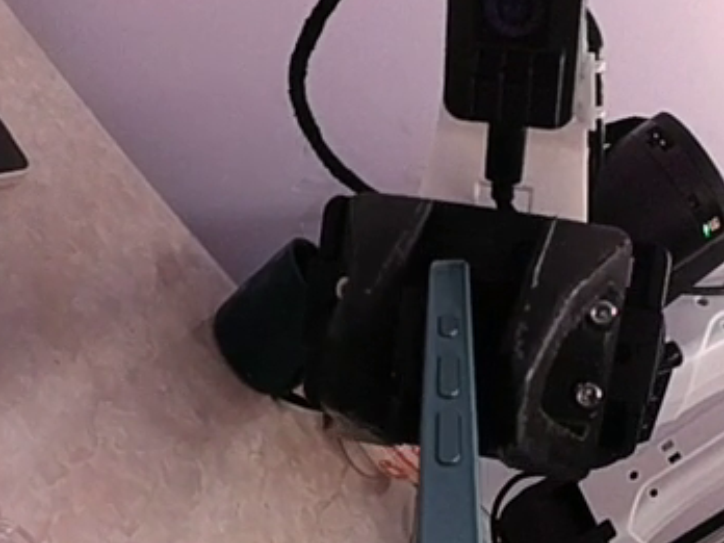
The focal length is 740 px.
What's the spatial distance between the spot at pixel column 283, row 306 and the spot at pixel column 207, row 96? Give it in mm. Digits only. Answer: 253
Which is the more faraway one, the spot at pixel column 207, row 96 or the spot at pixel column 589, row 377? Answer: spot at pixel column 207, row 96
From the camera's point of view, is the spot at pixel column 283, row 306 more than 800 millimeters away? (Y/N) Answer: N
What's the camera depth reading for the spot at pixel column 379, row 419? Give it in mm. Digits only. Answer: 197
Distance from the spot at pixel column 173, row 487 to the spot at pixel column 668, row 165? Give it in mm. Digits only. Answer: 298
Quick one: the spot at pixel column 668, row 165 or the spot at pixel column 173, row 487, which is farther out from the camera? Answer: spot at pixel column 173, row 487
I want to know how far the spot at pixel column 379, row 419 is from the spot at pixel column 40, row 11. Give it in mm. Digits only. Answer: 631
